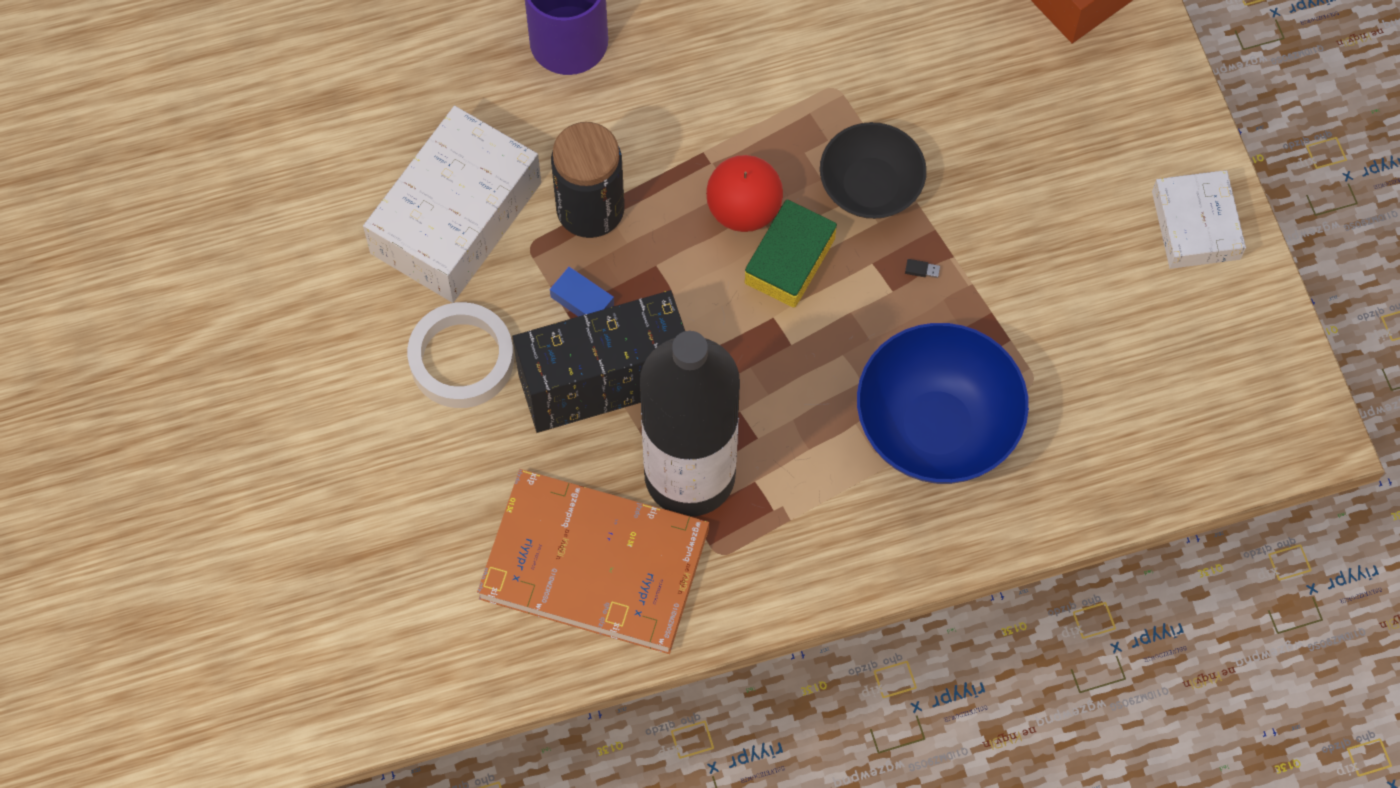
shallower of point column 1196, row 2 and the box at column 592, row 359	the box at column 592, row 359
larger camera distance the bottle at column 689, row 424 or point column 608, row 756	point column 608, row 756
range to point column 564, row 407	2.49 m
point column 633, row 312 distance from lens	2.47 m
point column 571, row 320 depth (from camera)	2.46 m
